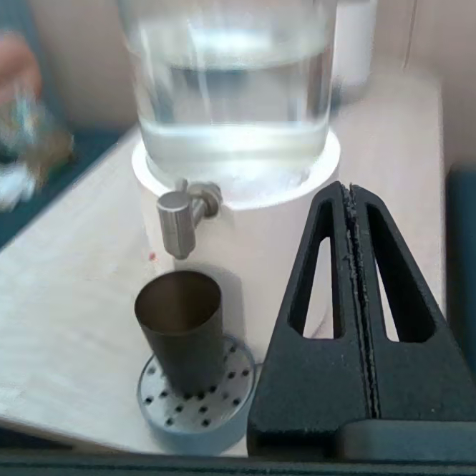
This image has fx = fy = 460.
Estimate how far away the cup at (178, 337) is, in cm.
45.6
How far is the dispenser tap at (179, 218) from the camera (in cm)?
37.6
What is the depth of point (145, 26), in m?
0.318
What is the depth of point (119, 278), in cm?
64.2
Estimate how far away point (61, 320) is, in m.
0.583
